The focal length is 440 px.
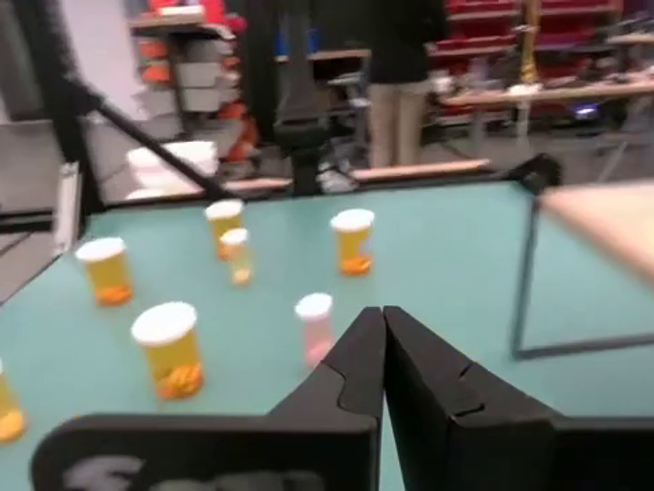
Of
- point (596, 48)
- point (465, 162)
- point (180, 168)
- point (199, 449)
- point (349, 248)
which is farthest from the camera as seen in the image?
point (596, 48)

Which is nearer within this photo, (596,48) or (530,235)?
(530,235)

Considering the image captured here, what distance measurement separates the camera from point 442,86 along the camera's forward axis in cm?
257.3

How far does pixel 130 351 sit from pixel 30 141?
5.51 metres

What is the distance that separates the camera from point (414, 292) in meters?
0.47

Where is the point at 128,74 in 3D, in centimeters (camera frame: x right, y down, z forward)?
(-191.0, -165.0, 427.1)

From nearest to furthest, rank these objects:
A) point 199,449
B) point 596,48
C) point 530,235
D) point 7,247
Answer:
point 199,449, point 530,235, point 7,247, point 596,48

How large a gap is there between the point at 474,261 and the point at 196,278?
1.097 feet

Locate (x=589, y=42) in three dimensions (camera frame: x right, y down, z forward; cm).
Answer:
(232.5, -179.4, 381.6)

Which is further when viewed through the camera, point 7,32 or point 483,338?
point 7,32

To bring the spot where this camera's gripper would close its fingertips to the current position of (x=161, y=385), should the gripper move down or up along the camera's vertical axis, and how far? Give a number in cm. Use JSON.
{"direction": "down", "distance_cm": 9.2}

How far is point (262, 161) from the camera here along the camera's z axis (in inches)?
152.59

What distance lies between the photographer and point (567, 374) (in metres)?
0.34

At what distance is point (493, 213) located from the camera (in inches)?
25.25

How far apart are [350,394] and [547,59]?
4498 mm

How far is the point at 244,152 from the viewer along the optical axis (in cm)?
354.3

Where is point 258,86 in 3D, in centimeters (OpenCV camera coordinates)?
(-54.6, -126.6, 352.1)

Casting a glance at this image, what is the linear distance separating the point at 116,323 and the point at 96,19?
4.69 m

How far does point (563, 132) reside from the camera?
165.94 inches

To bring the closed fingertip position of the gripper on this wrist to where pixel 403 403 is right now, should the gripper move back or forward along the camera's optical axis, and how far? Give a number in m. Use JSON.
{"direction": "back", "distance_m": 0.028}

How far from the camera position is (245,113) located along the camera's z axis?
3.60 m

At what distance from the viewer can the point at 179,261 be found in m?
0.58

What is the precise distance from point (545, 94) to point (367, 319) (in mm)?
2668

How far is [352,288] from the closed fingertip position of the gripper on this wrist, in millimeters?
379

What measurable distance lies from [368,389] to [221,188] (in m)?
0.72

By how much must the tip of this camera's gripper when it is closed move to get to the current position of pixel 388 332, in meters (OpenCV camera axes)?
(-0.001, -0.001, -0.020)

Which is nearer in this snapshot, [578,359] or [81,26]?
[578,359]
